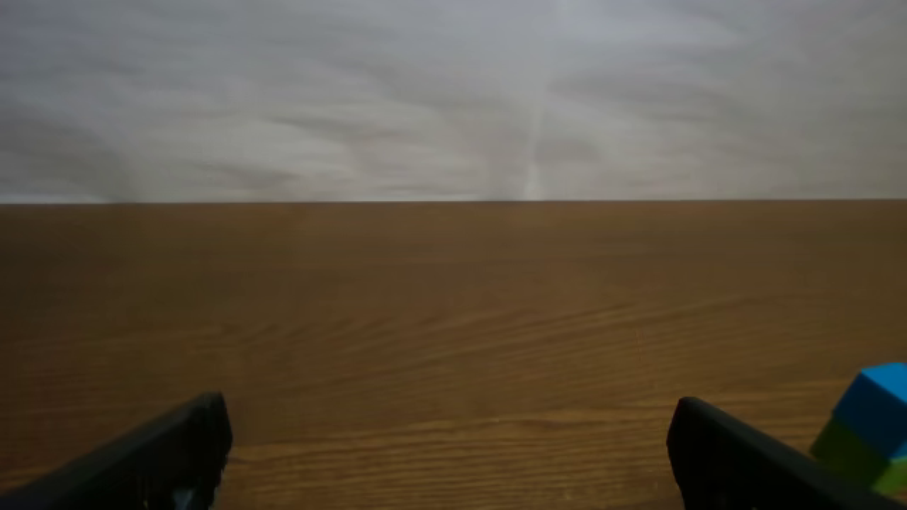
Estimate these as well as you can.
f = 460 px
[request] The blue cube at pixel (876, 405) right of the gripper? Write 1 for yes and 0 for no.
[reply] 1
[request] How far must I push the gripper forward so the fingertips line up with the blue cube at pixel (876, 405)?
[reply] Around 10.1 centimetres forward.
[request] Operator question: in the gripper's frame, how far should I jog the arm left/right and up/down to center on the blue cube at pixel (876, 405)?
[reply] You'd move 19.5 centimetres right and 8.3 centimetres down.
